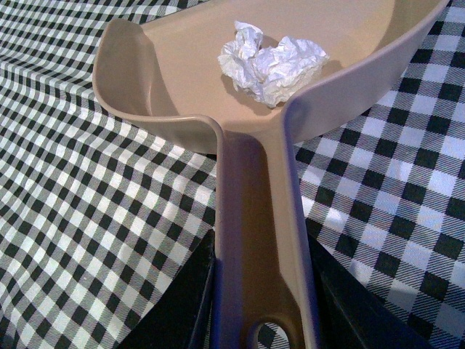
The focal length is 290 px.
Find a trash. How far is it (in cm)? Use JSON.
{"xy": [273, 62], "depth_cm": 17.5}
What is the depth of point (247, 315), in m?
0.088
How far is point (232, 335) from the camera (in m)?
0.080
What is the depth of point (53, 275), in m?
0.222
